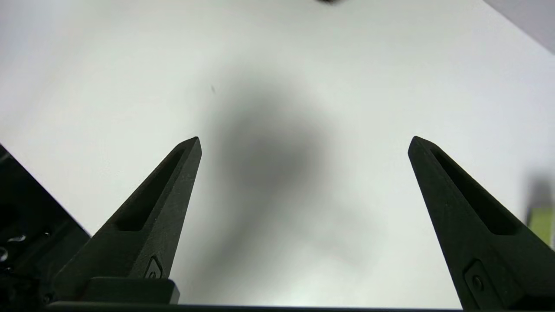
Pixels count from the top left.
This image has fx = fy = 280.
Of the spot at (465,285) and the spot at (119,182), the one with the larger depth is the spot at (119,182).
Between the spot at (303,115) and the spot at (358,27), the one lying at greater depth is the spot at (358,27).
In camera coordinates, the spot at (348,269) has a depth of 31 cm.
A straight line from the spot at (348,269) to the spot at (358,27) would be 33 cm long.
The estimated depth of the spot at (469,103) from the camera is 40 cm.
The distance from the camera to the spot at (261,28) is 38 cm.
